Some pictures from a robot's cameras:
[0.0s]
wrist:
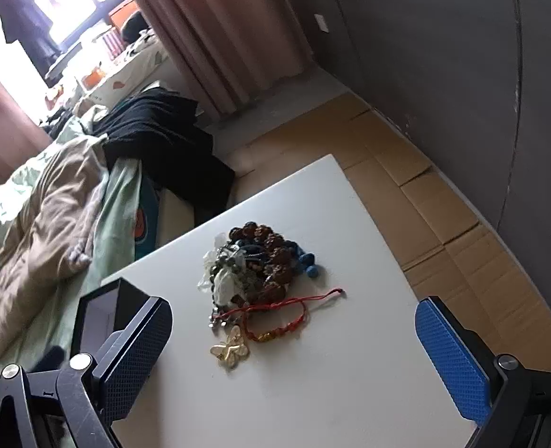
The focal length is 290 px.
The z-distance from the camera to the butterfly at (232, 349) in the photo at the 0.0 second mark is 260 millimetres.
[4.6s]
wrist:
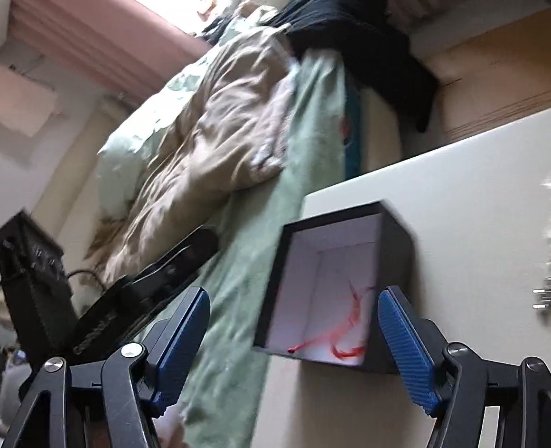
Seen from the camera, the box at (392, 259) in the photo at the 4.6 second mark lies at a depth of 184 millimetres.
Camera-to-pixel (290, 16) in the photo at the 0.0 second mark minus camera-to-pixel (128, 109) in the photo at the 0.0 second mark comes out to 232 millimetres.
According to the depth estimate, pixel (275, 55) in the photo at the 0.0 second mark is 1394 millimetres from the camera.
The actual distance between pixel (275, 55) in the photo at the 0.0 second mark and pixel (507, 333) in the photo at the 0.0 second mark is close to 1570 millimetres.
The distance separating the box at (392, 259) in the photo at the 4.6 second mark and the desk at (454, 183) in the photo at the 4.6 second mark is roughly 92 millimetres.
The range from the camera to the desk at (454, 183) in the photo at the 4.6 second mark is 207 millimetres.
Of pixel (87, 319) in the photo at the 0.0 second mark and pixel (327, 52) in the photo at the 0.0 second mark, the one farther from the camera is pixel (327, 52) in the photo at the 0.0 second mark.
